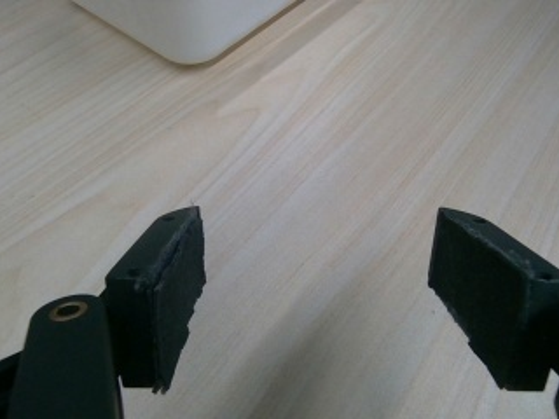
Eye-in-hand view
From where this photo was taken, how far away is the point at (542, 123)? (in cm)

The depth is 20.3 cm.

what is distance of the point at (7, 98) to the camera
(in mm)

The camera is 206 mm from the point at (7, 98).

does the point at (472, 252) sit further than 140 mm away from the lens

No

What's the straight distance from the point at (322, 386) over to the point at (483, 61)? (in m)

I'd say 0.210 m.

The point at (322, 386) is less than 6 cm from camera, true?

No

